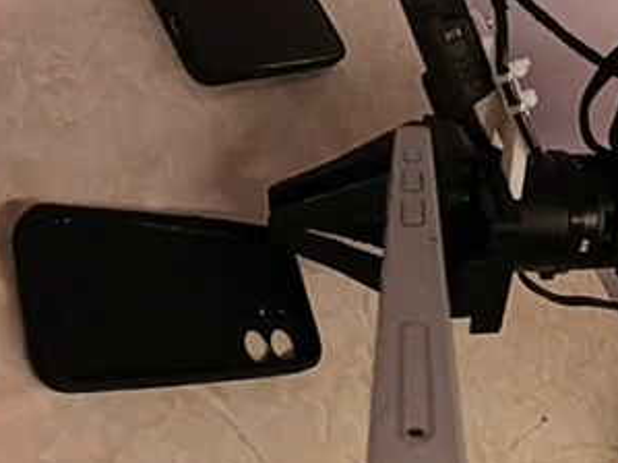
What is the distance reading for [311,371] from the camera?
0.36 metres

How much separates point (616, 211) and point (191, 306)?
19.6 cm

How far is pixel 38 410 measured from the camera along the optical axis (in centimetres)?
25.6

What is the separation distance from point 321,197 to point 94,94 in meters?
0.12

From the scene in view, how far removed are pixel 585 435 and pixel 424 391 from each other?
517 mm

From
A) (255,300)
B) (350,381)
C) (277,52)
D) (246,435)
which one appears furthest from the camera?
(277,52)

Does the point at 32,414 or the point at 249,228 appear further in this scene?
the point at 249,228

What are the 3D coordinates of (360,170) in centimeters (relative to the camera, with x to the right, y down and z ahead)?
(2.3, -2.7, 32.5)

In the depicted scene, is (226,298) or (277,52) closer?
(226,298)

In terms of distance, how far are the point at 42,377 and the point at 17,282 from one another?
0.04 m

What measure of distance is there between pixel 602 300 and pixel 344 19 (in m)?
0.37

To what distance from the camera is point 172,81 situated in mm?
382

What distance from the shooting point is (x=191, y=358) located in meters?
0.31

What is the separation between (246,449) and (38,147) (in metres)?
0.16

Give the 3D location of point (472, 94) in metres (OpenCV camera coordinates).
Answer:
(0.065, -0.055, 0.285)

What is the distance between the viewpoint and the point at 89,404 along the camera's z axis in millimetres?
272

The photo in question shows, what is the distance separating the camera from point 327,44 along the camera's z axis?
48.7cm

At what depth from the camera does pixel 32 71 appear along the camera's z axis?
0.32m

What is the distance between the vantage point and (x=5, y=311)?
26.3cm

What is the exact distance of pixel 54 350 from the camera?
10.39 inches

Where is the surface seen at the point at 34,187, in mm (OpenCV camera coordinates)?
(-116, -17, 294)

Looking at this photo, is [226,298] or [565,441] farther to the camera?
[565,441]

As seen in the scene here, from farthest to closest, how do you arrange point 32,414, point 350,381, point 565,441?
point 565,441 → point 350,381 → point 32,414
